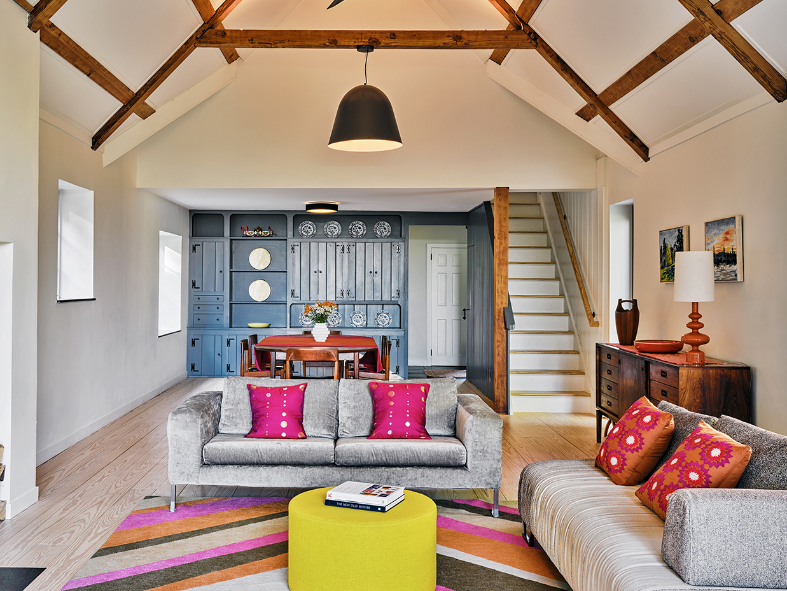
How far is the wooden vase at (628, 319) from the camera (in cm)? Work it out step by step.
Edge pixels: (627, 299), (627, 345)
Real span ~ 38.7 cm
Apparent span = 345 - 299 = 46 px
Focal length ~ 690 px
Distance = focal length * real span / apparent span = 690 * 38.7 / 46 = 580.5 cm
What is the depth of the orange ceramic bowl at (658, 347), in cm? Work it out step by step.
Edge pixels: (634, 346), (683, 346)
Real span ~ 36.9 cm
Apparent span = 683 - 634 = 49 px
Distance = focal length * real span / apparent span = 690 * 36.9 / 49 = 519.6 cm
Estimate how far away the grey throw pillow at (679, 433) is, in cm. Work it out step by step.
Edge pixels: (651, 471), (717, 421)
Real span ~ 38.2 cm
Apparent span = sqrt((717 - 651)**2 + (471 - 421)**2) = 83 px
Distance = focal length * real span / apparent span = 690 * 38.2 / 83 = 317.6 cm
